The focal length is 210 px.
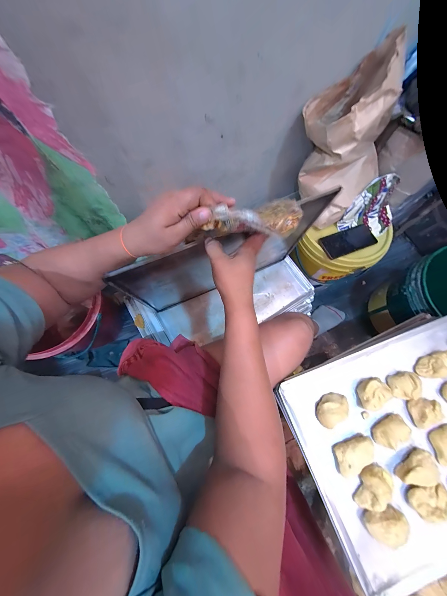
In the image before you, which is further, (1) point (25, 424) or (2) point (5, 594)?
(1) point (25, 424)

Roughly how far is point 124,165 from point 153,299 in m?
0.285

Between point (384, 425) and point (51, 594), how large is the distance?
47.4cm

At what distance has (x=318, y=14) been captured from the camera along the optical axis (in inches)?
12.18

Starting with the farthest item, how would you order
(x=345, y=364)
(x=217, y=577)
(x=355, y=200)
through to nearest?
(x=355, y=200) → (x=345, y=364) → (x=217, y=577)

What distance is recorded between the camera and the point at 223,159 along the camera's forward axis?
18.42 inches

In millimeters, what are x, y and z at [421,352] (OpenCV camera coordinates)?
(413, 113, 428)

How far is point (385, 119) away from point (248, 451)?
0.744 m

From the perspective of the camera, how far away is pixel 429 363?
15.91 inches

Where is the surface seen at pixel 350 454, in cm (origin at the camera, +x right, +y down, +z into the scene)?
(21.8, 26.9, 35.2)

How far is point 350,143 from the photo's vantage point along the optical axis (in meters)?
0.409

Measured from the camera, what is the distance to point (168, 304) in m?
0.613

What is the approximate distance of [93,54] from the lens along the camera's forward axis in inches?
9.28

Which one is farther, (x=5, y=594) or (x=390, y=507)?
(x=390, y=507)

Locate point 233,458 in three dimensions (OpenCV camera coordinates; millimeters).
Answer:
(11, 183, 234)

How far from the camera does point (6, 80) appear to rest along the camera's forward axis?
0.692ft

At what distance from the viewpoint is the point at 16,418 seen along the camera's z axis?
166 millimetres

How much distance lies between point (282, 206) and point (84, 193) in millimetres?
336

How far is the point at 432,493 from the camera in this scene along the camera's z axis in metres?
0.336

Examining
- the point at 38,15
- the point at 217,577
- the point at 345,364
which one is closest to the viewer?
the point at 217,577

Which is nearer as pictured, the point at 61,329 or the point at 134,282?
the point at 134,282

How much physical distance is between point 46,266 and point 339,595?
0.711m

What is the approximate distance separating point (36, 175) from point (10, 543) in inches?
16.15
